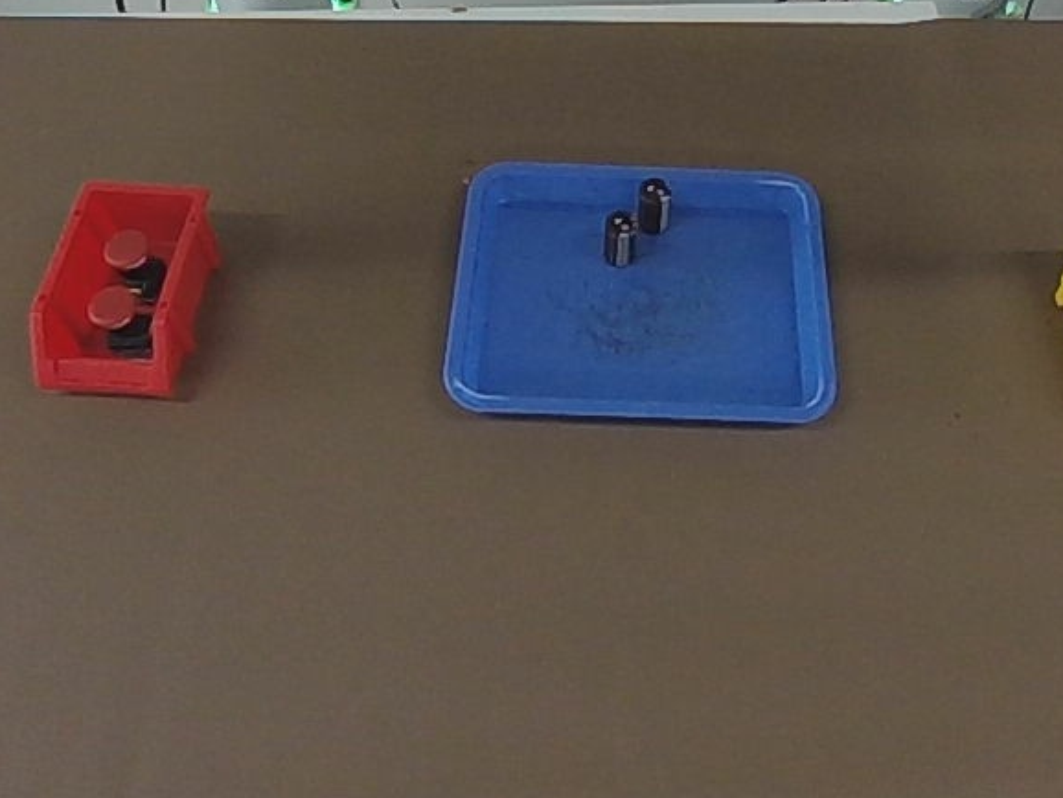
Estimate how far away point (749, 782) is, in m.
0.798
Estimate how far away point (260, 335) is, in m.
1.002
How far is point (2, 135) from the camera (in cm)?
113.3
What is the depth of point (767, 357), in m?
1.000
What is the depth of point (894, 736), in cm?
82.0
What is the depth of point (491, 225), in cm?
106.7
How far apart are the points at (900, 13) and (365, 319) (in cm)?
67.8
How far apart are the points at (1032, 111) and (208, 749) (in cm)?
95.1
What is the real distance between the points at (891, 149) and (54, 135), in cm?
84.4
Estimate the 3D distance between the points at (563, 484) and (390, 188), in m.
0.353
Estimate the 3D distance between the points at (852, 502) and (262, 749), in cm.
48.6
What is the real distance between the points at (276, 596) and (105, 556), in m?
0.142
